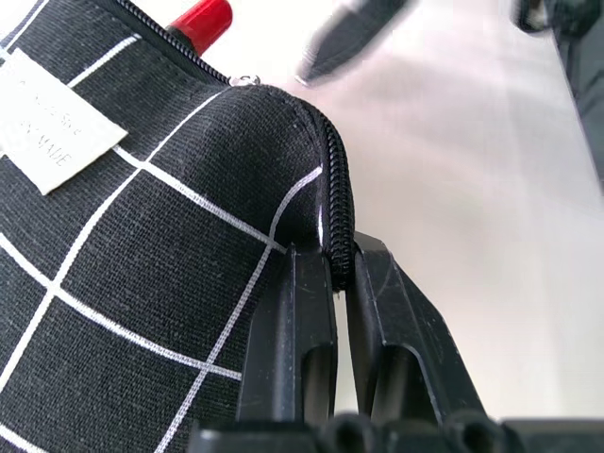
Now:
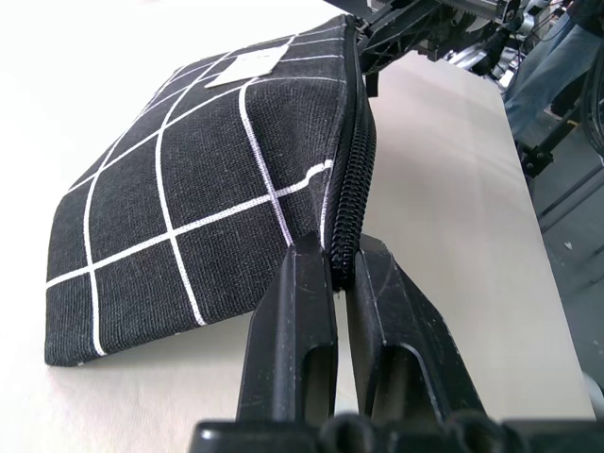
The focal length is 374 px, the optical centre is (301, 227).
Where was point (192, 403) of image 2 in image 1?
out of view
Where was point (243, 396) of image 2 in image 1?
on the gripper
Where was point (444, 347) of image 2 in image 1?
on the gripper
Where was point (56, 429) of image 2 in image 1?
out of view
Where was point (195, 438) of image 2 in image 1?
on the gripper
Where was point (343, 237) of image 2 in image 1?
on the gripper
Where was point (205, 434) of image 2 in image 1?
on the gripper
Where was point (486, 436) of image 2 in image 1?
on the gripper
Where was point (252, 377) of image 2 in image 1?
on the gripper
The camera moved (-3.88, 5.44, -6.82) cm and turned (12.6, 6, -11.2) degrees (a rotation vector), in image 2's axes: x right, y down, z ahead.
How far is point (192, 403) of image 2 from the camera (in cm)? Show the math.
Match in image 1: out of view, so can't triangulate
Depth by eye: about 15.1 cm
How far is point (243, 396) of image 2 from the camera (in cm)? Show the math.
Match in image 1: it moves with the camera, so can't triangulate
Depth by eye: about 6.0 cm
